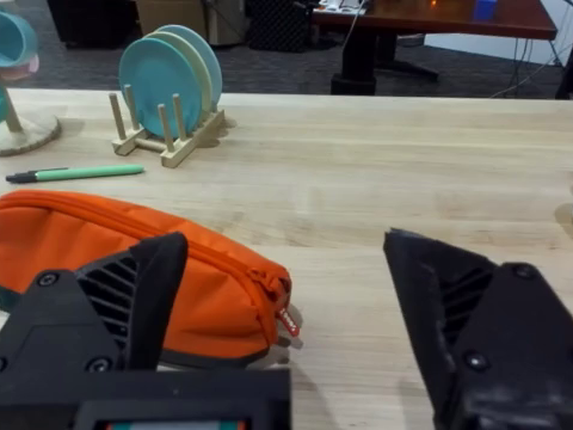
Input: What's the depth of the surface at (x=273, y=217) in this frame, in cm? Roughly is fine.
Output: 43 centimetres
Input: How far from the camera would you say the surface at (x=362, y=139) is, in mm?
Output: 542 millimetres
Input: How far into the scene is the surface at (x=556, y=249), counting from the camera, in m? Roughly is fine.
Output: 0.40 metres
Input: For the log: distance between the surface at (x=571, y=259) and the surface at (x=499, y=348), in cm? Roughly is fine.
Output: 34 centimetres
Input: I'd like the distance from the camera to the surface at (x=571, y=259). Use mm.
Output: 386 millimetres
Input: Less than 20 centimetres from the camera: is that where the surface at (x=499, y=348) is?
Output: yes
